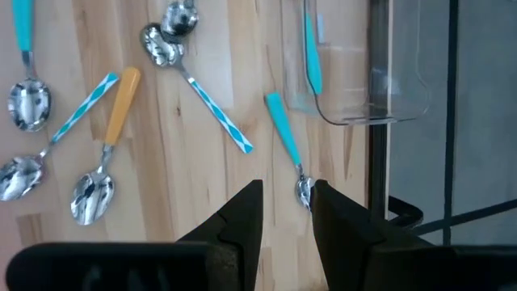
> To give the teal-and-white patterned handle near (110, 80) more sideways clearance from the slanting teal handle near (273, 99), which way should the teal-and-white patterned handle near (110, 80) be slid in the image, right or left?
left
> With the camera looking straight north, which compass direction, west or east, leads from the slanting teal handle near (273, 99) toward the teal-and-white patterned handle near (110, 80)?
west
> Which image direction, left or right, takes a centred tool toward the orange handle near (130, 81)?
left
> For someone facing the lens head-on, which arm, left or right, would have to reach across their body to touch the orange handle near (130, 81)?
left
